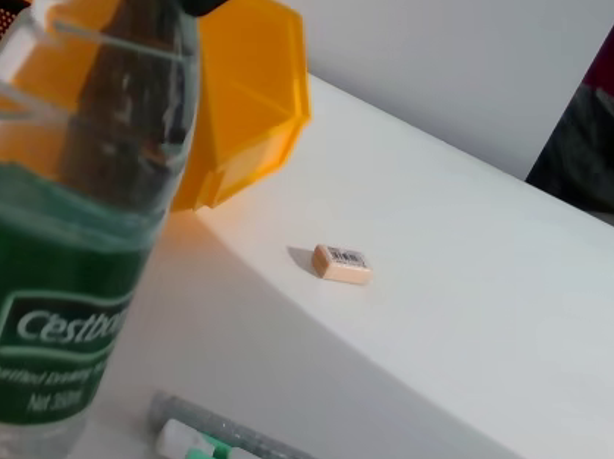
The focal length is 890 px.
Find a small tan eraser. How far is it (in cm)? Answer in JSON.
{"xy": [340, 266], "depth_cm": 52.4}
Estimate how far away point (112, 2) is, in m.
0.214
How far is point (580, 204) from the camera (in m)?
1.975
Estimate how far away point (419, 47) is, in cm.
87.5
